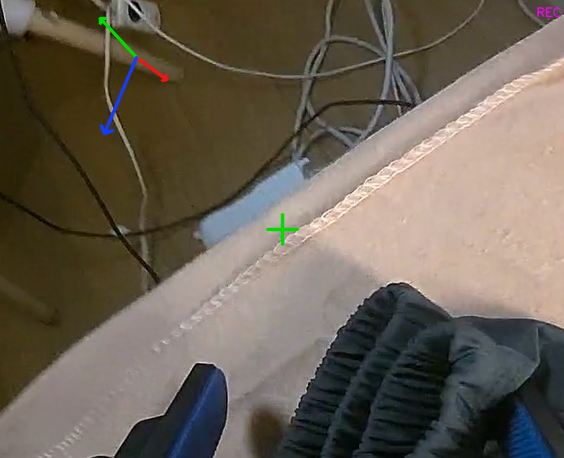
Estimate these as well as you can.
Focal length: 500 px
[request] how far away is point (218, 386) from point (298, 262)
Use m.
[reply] 0.05
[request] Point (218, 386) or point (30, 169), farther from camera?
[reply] point (30, 169)
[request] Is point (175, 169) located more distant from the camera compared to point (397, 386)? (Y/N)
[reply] Y.
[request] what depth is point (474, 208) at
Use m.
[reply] 0.13
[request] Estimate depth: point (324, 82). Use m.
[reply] 0.53
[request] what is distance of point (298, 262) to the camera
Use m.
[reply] 0.15
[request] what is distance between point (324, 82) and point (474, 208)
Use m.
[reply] 0.43
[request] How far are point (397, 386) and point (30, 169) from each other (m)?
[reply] 0.70
